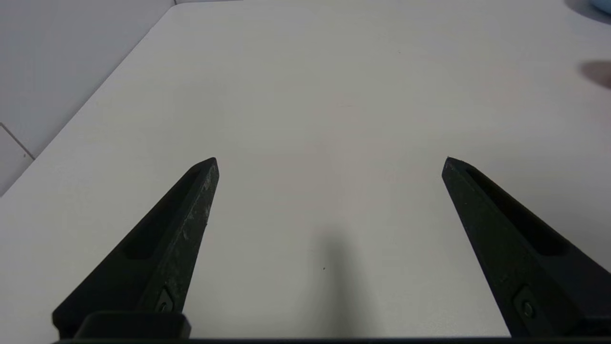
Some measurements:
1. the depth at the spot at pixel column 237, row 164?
Relative to the camera, the spot at pixel column 237, row 164 sits at a depth of 31.1 centimetres.
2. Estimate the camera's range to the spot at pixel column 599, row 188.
The distance from the camera to the spot at pixel column 599, row 188 comes out to 26.4 centimetres.
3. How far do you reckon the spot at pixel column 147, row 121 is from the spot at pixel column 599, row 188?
The Euclidean distance from the spot at pixel column 147, row 121 to the spot at pixel column 599, row 188 measures 45.9 centimetres.
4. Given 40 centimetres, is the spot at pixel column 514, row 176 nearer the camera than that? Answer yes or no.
yes
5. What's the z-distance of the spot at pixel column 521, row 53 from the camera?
From the look of it, the spot at pixel column 521, row 53 is 41.8 centimetres from the camera.
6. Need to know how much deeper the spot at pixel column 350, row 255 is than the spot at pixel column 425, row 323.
The camera's distance to the spot at pixel column 350, row 255 is greater than its distance to the spot at pixel column 425, row 323 by 3.5 centimetres.
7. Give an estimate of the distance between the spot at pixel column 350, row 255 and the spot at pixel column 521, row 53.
The distance separating the spot at pixel column 350, row 255 and the spot at pixel column 521, row 53 is roughly 39.0 centimetres.
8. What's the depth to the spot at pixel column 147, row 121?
The estimated depth of the spot at pixel column 147, row 121 from the camera is 36.3 centimetres.
